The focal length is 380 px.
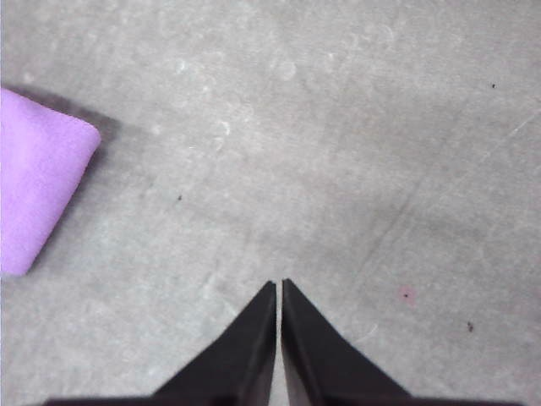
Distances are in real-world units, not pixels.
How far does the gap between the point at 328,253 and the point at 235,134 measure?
10.4cm

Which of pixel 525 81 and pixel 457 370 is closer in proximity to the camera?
pixel 457 370

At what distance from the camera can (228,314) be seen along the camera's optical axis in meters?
0.24

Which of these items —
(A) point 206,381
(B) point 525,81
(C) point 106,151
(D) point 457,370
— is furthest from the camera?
(C) point 106,151

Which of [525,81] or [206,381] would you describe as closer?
[206,381]

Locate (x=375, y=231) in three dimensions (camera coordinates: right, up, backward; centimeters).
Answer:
(6.0, -1.8, -23.6)

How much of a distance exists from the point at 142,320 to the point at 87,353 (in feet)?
0.13

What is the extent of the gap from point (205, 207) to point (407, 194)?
130 millimetres

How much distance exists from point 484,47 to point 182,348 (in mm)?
275

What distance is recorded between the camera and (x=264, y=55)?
10.92 inches

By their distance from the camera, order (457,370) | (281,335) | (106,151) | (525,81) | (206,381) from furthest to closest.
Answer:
(106,151) > (525,81) > (457,370) > (281,335) > (206,381)

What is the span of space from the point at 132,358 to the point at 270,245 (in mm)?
111

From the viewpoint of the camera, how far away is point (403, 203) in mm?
237

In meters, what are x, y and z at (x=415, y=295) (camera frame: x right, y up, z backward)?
(0.080, -0.055, -0.224)

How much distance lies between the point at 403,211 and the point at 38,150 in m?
0.23

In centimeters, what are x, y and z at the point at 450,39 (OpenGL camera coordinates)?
(11.6, 10.9, -25.8)

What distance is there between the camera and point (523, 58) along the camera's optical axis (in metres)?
0.25

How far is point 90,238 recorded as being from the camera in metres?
0.26

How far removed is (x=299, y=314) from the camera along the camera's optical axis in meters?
0.10

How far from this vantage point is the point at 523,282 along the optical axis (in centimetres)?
21.7

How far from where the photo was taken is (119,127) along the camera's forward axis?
0.925ft

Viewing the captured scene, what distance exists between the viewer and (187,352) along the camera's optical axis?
0.774 ft

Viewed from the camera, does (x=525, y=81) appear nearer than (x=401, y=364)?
No
